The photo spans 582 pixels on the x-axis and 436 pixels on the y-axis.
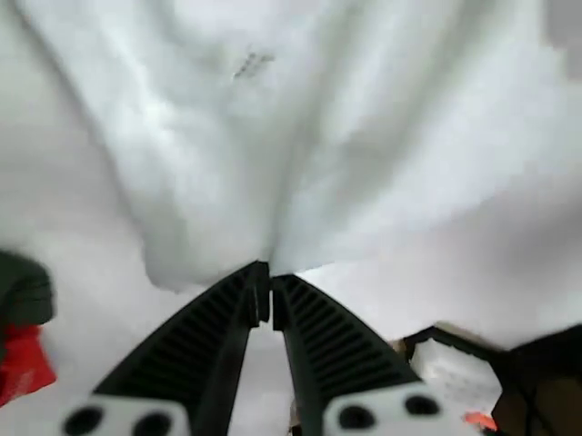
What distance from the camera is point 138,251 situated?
173 mm

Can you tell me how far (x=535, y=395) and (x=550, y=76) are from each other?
195 mm

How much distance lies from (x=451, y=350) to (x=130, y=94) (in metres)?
0.197

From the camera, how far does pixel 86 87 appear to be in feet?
0.424

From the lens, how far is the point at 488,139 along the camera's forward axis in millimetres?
152

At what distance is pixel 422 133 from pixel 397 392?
0.095 metres

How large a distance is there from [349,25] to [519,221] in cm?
11.7

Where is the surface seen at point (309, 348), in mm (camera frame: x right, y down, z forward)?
(6, 31, 96)

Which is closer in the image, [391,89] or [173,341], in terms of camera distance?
[173,341]

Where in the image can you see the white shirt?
(300,136)

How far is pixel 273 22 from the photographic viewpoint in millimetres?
125

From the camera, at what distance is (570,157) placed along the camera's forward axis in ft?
0.537

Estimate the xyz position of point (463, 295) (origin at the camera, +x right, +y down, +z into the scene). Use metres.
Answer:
(0.090, 0.041, 0.205)

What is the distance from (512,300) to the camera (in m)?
0.210

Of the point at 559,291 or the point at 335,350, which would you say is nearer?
the point at 335,350

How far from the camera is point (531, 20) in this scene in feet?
0.429

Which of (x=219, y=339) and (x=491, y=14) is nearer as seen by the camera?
(x=219, y=339)

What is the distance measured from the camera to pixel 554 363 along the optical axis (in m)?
0.241
